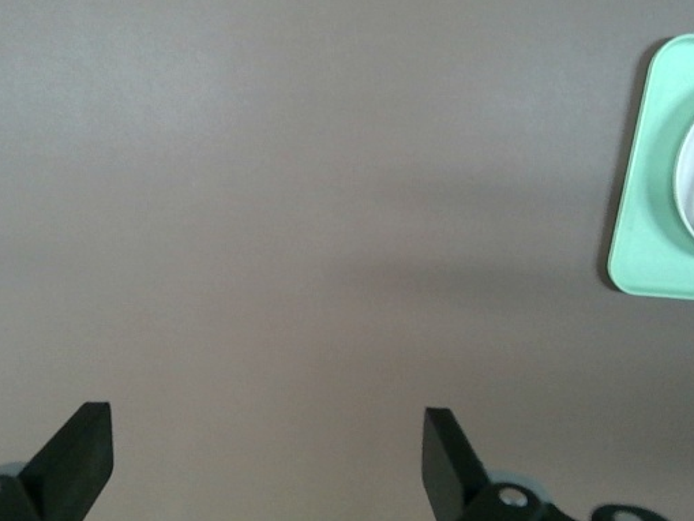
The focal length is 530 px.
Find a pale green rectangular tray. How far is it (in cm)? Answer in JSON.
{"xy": [656, 259], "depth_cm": 56.0}
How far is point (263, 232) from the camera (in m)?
0.56
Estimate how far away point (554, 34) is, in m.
0.52
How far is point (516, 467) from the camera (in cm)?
61.7
